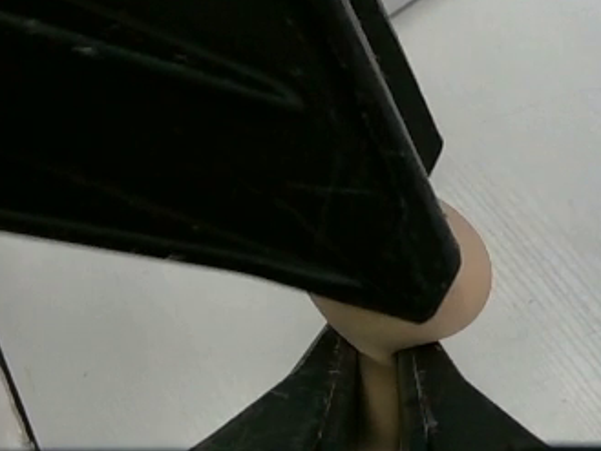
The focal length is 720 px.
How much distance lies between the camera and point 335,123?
9.1cm

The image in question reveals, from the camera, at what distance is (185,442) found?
0.386m

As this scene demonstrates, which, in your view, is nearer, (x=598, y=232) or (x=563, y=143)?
(x=598, y=232)

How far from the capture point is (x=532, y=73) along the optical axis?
394 millimetres

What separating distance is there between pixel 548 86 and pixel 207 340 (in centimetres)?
23.5

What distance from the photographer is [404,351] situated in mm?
121

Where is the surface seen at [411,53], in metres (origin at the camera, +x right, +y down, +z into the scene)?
(0.067, -0.102, 0.424)

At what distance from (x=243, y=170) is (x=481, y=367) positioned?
0.284 meters

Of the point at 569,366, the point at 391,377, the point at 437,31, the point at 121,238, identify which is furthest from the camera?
the point at 437,31

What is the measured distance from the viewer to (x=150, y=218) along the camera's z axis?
9.4cm

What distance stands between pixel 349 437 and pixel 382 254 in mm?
40

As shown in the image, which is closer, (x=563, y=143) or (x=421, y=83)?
(x=563, y=143)

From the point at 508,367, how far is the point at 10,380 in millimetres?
290

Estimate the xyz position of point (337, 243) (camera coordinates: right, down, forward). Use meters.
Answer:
(0.005, 0.002, 0.098)

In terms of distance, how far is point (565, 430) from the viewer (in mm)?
324

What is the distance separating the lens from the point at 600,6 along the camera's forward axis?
0.394 metres

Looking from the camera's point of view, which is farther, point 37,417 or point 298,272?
point 37,417

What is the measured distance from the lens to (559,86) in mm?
385

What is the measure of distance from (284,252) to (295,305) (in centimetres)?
29.7

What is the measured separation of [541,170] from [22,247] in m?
0.318

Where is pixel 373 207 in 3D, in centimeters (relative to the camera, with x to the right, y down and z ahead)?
(1.0, -0.2, 9.6)

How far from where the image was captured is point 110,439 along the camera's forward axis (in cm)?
40.1

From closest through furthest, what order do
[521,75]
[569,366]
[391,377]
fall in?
[391,377] → [569,366] → [521,75]
